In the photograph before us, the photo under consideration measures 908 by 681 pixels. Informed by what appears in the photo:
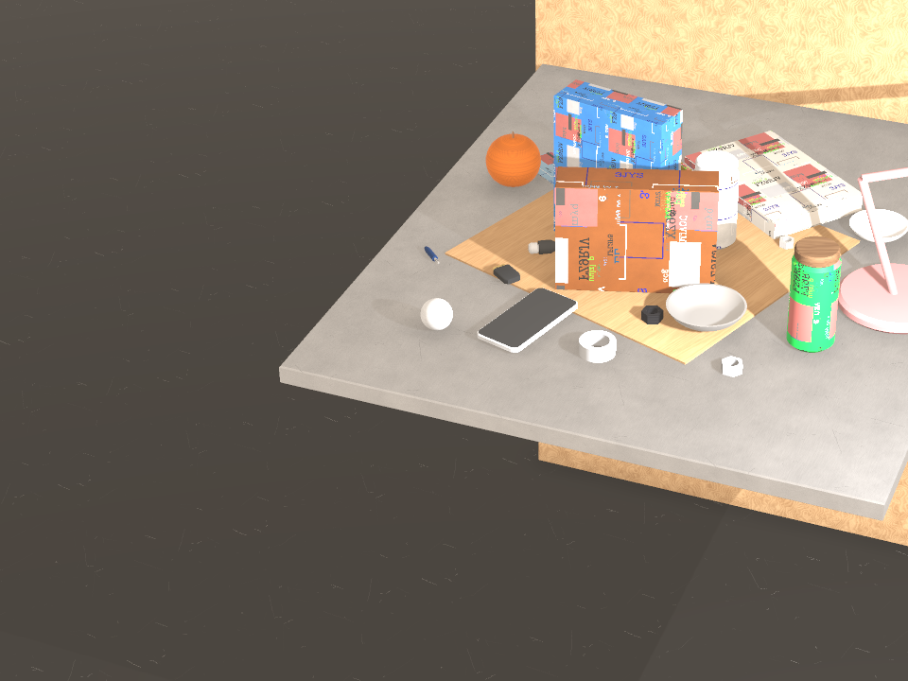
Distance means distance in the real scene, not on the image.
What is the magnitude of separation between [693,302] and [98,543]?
1.384m

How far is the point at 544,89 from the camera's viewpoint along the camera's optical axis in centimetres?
339.7

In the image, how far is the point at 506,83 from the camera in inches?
205.06

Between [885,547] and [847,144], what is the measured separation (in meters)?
0.825

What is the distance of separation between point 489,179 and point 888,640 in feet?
3.424

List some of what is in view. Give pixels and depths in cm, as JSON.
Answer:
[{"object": "book", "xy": [785, 185], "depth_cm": 305.8}, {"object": "ball", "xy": [436, 314], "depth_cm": 279.3}]

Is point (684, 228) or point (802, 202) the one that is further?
point (802, 202)

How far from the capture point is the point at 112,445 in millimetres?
4002

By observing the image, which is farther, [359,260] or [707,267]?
[359,260]

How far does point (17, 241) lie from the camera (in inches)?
182.72

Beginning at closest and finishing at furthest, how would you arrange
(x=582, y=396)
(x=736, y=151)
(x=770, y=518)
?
(x=582, y=396)
(x=736, y=151)
(x=770, y=518)

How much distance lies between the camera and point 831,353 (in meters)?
2.751

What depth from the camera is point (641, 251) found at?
2.843 metres

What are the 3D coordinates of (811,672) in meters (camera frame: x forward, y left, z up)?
(3.433, -0.578, -0.537)

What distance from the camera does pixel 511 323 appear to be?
9.223ft

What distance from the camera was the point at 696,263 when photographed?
9.331ft

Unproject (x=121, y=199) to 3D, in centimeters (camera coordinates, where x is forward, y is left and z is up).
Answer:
(478.5, 75.1, 31.9)

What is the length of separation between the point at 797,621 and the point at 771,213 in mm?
854
